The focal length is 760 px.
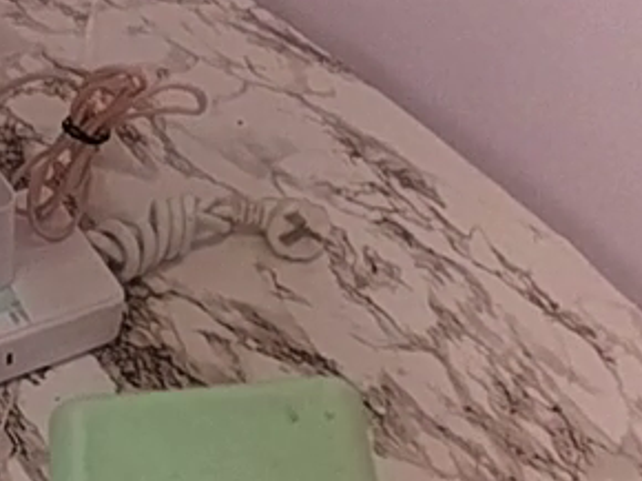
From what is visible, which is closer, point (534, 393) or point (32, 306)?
point (32, 306)

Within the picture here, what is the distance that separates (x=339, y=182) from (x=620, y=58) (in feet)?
0.65

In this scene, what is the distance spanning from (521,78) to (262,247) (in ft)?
0.76

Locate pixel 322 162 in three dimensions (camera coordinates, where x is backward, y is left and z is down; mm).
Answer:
(-473, -1, -48)

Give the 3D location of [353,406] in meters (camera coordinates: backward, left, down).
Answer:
(-0.093, -0.004, 0.020)

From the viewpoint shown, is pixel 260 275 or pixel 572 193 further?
pixel 572 193

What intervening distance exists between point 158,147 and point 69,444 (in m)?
0.36

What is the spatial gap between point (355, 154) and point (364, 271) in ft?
0.36

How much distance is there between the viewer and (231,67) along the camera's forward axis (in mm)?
527

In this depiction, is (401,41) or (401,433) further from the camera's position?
(401,41)

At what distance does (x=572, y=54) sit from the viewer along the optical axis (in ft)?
1.56

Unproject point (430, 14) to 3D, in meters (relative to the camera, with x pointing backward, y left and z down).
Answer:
(-0.538, -0.082, -0.163)

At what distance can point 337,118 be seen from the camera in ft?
1.70

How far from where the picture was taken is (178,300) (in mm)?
350

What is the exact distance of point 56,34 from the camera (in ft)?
1.63

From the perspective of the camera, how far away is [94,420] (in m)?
0.09

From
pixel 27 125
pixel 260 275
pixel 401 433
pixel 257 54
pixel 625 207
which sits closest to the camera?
pixel 401 433

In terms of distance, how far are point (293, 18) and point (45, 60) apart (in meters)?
0.23

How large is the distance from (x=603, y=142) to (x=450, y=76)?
0.404 feet

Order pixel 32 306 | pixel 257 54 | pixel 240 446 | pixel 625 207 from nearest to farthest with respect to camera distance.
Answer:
pixel 240 446, pixel 32 306, pixel 625 207, pixel 257 54

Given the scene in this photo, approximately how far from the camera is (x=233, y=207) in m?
0.41

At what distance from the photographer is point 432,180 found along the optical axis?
49.9 cm

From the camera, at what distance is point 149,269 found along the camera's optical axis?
0.36 m
